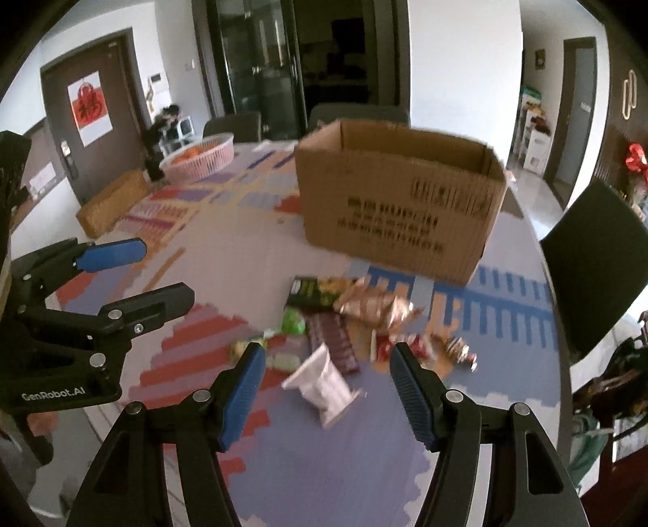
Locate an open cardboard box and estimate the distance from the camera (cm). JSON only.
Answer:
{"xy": [401, 203], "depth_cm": 24.7}

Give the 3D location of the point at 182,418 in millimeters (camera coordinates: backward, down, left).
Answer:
(-60, 44, 46)

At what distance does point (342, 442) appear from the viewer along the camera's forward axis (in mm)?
189

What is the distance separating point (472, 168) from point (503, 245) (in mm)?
141

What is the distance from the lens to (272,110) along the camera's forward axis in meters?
1.55

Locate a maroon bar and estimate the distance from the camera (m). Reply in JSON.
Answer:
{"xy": [334, 341], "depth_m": 0.252}

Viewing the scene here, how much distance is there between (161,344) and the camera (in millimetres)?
268

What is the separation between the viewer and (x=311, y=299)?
281 mm

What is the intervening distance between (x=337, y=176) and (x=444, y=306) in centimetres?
19.6

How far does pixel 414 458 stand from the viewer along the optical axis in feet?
0.56

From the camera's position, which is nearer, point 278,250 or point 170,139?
point 278,250

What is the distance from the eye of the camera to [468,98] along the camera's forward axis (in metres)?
0.90

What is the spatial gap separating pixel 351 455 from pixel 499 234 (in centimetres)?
40.7

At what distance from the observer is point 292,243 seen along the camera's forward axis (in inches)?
14.84

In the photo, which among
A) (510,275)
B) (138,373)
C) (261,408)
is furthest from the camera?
(510,275)

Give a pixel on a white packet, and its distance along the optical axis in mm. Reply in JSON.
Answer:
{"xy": [320, 379], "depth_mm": 196}

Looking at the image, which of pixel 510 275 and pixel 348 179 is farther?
pixel 510 275

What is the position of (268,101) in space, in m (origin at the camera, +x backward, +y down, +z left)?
(-1.503, -1.342, 0.451)

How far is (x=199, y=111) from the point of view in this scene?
1.59 metres

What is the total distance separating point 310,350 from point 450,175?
0.738 feet
